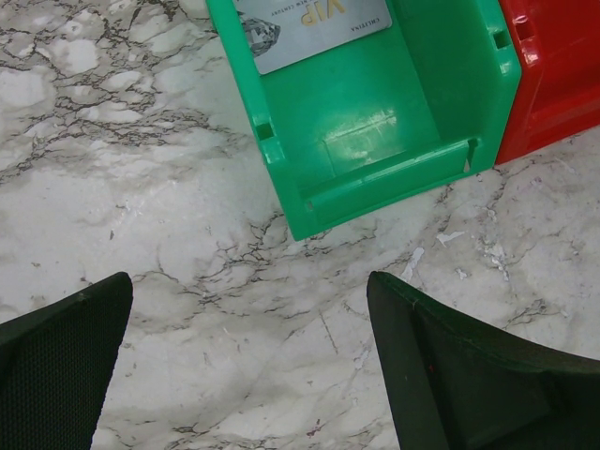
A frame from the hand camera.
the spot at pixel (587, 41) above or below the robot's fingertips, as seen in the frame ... above
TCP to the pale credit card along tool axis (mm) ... 180
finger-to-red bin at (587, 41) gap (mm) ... 269
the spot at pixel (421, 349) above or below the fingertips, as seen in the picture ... below
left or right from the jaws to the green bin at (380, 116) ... right
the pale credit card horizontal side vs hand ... right
